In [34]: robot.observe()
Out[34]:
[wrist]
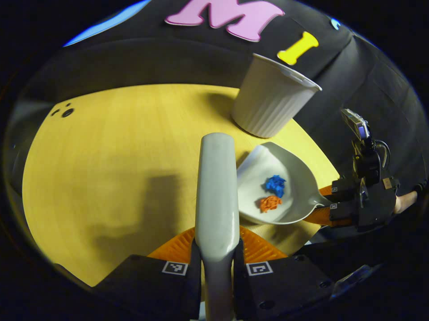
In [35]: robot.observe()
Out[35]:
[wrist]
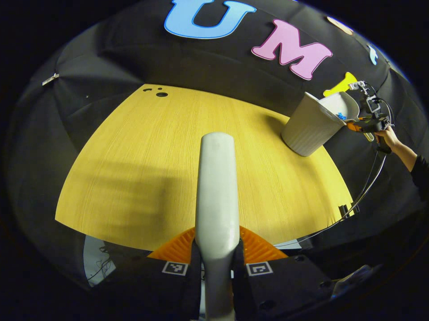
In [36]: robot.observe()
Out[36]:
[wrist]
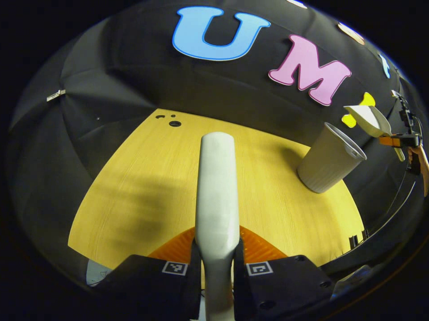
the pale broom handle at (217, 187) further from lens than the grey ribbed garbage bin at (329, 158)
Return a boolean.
False
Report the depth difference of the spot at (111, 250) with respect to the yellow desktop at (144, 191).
-0.137 m.
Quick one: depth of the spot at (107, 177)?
0.305 m.
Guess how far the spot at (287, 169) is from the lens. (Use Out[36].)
0.515 m.
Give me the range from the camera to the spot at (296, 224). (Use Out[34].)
0.265 m.
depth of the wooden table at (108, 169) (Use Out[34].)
0.238 m.
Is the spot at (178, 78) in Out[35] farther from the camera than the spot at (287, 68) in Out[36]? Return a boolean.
True
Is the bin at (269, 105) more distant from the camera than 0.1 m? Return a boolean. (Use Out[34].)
True
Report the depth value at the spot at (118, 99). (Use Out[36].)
0.507 m.
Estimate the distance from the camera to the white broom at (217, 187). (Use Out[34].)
0.121 m.
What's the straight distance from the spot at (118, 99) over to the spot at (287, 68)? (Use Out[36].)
0.752 m.
